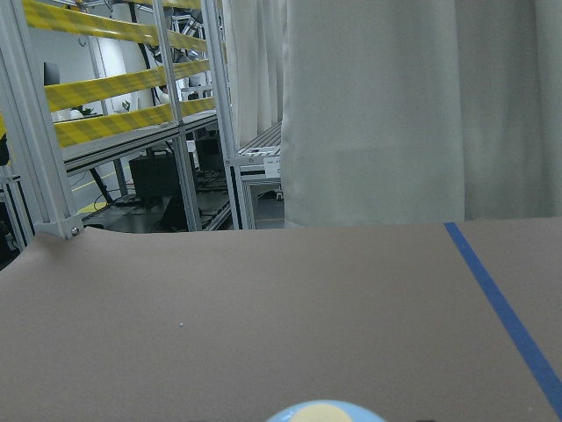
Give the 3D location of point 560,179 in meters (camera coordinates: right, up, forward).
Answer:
(0.548, 0.065, 0.796)

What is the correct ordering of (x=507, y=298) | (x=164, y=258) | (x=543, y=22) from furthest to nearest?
(x=543, y=22) > (x=164, y=258) > (x=507, y=298)

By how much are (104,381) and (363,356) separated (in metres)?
0.143

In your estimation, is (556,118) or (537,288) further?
(556,118)

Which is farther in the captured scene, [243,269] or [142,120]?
[142,120]

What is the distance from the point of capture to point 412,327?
24.0 centimetres

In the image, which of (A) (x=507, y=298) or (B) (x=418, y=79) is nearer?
(A) (x=507, y=298)

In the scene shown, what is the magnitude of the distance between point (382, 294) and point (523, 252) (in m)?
0.122

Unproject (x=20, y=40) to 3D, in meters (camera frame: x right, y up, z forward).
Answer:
(-0.238, 0.157, 0.370)

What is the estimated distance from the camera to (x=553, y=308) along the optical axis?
23.8cm

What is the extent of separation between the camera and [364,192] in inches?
37.81

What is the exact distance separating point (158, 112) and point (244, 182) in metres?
1.220

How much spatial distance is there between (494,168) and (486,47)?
254mm

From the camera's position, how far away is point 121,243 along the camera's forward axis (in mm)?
418

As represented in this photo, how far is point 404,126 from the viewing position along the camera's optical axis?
0.883 m

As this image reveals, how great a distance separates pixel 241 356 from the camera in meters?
0.232

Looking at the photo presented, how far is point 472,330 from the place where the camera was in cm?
23.0

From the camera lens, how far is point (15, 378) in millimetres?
235

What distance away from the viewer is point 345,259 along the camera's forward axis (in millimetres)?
334

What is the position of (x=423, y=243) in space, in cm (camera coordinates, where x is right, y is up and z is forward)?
(12.0, -2.6, 34.4)

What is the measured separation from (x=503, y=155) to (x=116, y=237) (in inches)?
32.20

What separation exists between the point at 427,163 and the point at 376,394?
2.491ft

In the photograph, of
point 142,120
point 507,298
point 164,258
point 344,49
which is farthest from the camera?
point 142,120
